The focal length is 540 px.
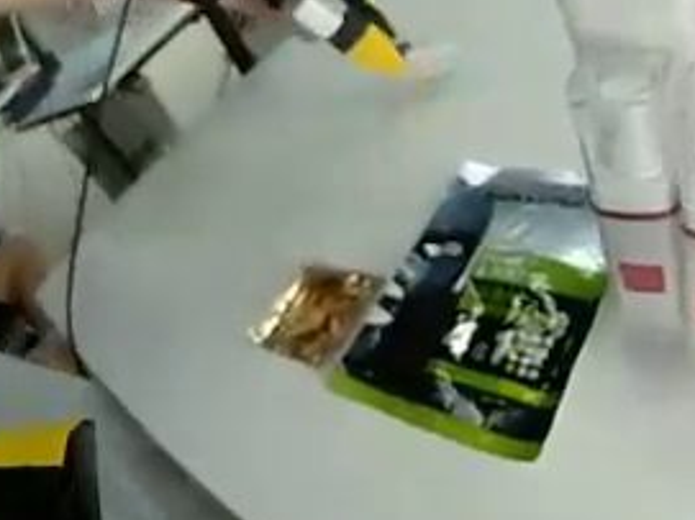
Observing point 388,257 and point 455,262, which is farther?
point 388,257

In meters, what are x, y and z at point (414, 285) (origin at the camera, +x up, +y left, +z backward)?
(-0.014, -0.035, -0.283)

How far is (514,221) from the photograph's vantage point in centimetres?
27.6

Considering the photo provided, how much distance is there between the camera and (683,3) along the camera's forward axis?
11.9cm

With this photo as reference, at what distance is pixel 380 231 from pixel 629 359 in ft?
0.57

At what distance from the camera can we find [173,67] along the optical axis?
165.3 centimetres

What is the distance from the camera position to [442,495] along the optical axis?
0.20 meters

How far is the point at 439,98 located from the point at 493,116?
64mm

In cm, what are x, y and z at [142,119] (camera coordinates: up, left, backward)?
(47.4, 73.2, -177.7)

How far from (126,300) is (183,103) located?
1.42 m

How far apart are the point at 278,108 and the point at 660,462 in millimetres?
490

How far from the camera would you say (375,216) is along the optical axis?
34.4 centimetres

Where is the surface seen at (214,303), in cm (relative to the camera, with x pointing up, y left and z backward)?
(-3.1, 9.2, -36.6)

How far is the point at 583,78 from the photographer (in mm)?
134

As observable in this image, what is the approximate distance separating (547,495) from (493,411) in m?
0.04

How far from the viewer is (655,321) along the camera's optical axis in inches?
6.76

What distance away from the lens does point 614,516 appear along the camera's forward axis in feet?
0.52

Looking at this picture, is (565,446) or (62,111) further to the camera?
(62,111)

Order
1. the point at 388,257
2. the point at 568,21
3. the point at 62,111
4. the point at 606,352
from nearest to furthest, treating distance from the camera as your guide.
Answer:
1. the point at 568,21
2. the point at 606,352
3. the point at 388,257
4. the point at 62,111

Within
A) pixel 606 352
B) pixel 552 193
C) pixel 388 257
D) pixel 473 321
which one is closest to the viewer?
pixel 606 352

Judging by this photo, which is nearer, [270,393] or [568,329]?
[568,329]

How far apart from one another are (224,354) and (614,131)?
0.856 ft

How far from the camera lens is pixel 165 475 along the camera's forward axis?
0.930 feet
